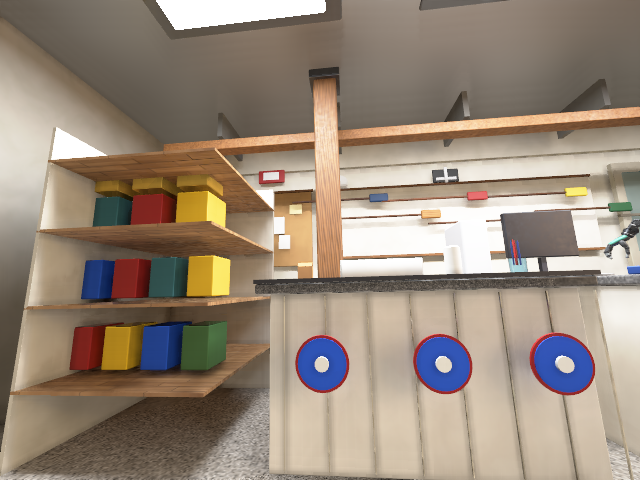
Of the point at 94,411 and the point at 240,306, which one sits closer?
the point at 94,411

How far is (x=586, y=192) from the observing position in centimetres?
355.7

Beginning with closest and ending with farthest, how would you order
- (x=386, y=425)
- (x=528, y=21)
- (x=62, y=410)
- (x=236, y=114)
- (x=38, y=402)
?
(x=386, y=425) → (x=38, y=402) → (x=62, y=410) → (x=528, y=21) → (x=236, y=114)

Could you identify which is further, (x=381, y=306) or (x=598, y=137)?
(x=598, y=137)

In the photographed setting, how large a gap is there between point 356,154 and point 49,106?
351.0cm

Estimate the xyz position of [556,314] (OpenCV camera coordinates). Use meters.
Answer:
(1.316, 0.415, 1.531)

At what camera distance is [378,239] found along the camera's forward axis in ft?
12.70

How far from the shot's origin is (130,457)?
173.0cm

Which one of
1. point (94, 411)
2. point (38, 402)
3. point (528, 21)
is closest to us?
point (38, 402)

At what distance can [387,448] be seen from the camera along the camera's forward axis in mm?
1498

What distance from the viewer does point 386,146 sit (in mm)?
4113

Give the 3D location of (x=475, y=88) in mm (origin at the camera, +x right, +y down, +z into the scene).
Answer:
(1884, -1835, 3334)

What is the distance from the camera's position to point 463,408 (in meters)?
1.50

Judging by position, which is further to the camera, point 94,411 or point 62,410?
point 94,411

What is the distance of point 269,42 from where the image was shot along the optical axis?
2647 millimetres

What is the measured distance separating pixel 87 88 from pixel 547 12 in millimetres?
4692

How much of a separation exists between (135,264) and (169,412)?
1.33 meters

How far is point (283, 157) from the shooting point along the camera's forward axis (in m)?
4.25

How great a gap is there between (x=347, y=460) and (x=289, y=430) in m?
0.35

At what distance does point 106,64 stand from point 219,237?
2400 millimetres

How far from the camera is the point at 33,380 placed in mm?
1763

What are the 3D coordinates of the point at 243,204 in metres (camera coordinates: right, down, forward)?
(-0.822, -0.382, 2.957)

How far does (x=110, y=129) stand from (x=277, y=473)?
4.01 meters
